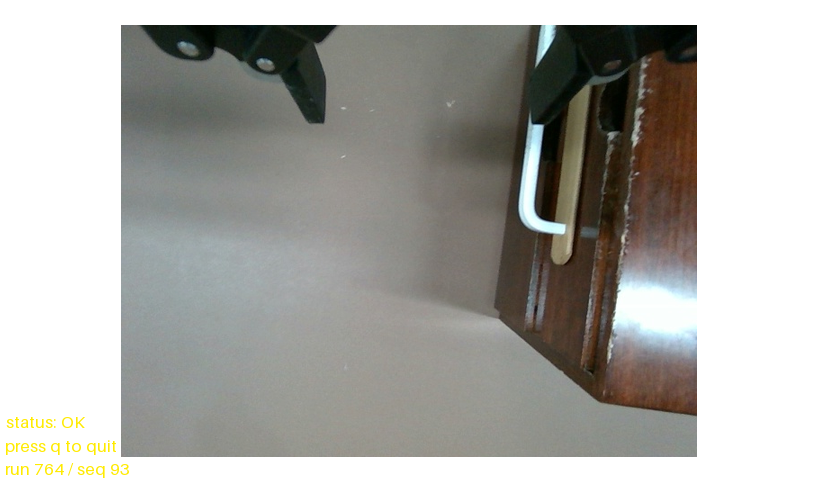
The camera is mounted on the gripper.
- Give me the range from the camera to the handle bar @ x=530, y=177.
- about 24.6cm
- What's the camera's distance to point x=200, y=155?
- about 39.4cm
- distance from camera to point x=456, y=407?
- about 39.0cm
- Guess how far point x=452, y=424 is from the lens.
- about 39.0cm
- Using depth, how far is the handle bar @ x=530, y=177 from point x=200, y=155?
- about 35.8cm
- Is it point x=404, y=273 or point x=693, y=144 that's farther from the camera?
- point x=404, y=273
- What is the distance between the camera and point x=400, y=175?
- about 39.5cm
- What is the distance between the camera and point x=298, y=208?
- about 39.4cm
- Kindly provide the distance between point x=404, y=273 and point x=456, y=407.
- about 16.1cm
